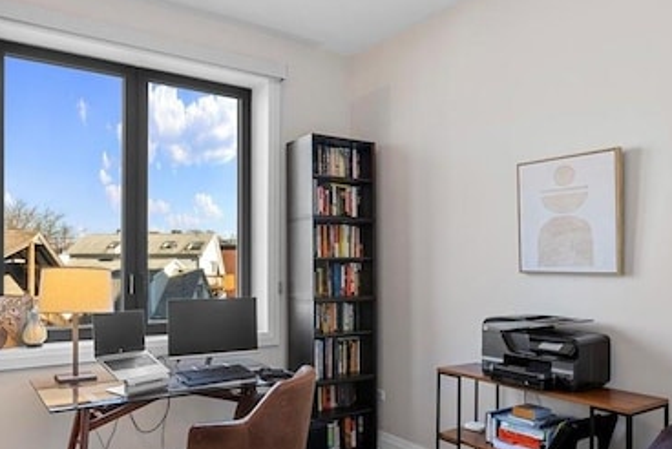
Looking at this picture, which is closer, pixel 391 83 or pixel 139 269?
pixel 139 269

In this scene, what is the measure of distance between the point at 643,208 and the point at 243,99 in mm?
2476

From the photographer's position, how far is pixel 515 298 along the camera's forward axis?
122 inches

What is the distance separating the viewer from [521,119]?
314 cm

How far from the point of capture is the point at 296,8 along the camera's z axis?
11.2 feet

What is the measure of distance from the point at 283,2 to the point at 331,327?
204 cm

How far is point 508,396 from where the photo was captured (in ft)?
10.1

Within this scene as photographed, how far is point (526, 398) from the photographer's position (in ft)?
9.94

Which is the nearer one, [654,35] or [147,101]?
[654,35]

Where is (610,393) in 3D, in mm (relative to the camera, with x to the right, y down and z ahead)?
(1177, 749, 2538)

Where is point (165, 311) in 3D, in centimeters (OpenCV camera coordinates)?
(-112, 57, 337)

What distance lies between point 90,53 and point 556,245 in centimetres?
278

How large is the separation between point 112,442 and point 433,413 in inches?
77.2

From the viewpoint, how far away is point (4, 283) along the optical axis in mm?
2750

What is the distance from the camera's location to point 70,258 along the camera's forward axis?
9.88 ft

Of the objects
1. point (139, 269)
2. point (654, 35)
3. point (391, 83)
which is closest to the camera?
point (654, 35)

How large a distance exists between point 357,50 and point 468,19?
2.93ft

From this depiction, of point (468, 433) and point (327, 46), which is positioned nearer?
point (468, 433)

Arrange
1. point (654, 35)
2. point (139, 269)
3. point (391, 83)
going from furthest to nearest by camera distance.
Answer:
1. point (391, 83)
2. point (139, 269)
3. point (654, 35)

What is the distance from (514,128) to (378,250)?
1191 millimetres

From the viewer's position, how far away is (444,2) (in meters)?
3.49

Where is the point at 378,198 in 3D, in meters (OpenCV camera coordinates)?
(0.27, -0.17, 3.91)

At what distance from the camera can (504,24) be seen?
3262mm
